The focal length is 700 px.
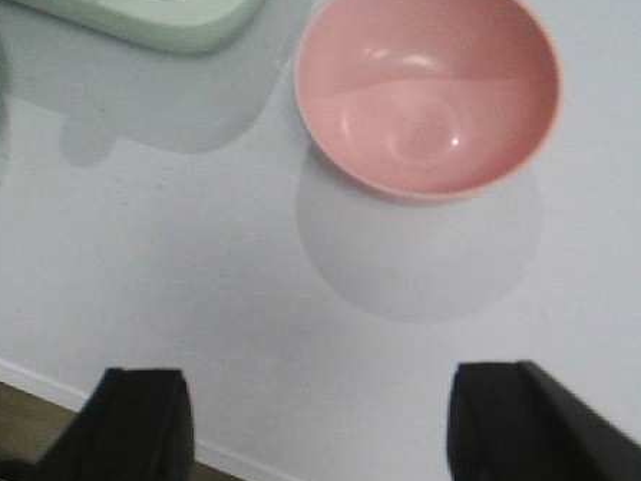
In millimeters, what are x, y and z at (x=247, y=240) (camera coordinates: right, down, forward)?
(-40, 0, 383)

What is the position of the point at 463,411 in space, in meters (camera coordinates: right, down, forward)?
(0.021, 0.025, 0.103)

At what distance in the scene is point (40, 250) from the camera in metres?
0.375

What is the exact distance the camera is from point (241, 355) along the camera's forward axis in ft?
1.193

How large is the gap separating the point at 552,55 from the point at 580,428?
30.6 cm

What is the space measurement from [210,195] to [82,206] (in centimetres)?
6.9

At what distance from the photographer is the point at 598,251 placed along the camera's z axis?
0.389 meters

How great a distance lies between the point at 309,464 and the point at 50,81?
25.8 cm

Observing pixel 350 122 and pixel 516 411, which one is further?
pixel 350 122

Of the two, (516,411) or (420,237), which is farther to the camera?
(420,237)

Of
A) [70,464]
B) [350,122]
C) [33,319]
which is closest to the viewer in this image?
[70,464]

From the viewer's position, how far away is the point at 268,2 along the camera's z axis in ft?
1.411

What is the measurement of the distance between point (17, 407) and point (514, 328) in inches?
36.75

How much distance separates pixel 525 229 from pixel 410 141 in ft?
0.262

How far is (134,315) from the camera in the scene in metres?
0.367

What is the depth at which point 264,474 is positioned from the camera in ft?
1.139

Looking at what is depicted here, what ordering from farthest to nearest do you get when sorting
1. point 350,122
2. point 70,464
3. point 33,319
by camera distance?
point 350,122, point 33,319, point 70,464

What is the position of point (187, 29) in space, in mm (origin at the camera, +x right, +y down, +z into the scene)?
(-68, -107, 357)

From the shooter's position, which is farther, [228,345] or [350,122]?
[350,122]

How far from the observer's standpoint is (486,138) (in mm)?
386

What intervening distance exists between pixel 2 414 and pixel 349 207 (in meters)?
0.900

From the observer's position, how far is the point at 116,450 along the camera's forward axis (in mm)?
90

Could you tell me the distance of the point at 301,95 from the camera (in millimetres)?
348
